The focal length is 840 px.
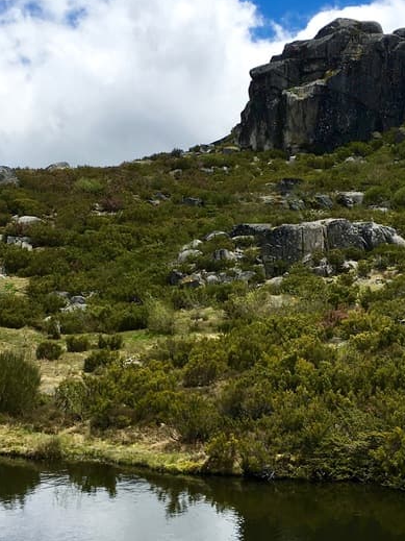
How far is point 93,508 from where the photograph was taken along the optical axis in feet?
79.5

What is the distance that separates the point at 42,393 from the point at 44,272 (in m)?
24.9

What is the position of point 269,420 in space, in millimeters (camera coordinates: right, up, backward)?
(2400, -5408, -30145)

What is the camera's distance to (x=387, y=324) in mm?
36782

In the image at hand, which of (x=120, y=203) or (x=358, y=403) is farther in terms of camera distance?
(x=120, y=203)

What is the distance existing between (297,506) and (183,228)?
4490 centimetres

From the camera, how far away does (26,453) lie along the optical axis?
31077mm

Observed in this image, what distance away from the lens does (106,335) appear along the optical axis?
45.8 m

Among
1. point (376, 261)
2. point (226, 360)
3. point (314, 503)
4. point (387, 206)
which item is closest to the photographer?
point (314, 503)

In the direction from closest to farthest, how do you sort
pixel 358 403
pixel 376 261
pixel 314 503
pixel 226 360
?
pixel 314 503, pixel 358 403, pixel 226 360, pixel 376 261

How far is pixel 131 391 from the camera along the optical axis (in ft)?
113

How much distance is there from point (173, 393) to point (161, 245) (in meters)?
31.4

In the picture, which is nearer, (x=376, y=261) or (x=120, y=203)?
(x=376, y=261)

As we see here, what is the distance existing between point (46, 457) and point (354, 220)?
114 feet

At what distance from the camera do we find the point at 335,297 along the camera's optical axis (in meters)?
45.1

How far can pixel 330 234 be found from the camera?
56.3 m

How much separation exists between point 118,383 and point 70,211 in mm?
40444

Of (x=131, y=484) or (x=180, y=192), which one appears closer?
(x=131, y=484)

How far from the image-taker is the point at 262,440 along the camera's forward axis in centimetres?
2950

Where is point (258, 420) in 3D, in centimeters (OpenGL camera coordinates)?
(206, -551, -3070)

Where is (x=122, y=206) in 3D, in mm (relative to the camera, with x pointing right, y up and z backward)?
(-7207, 5581, -76422)

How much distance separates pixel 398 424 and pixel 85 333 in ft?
74.1

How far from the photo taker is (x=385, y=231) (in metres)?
55.7
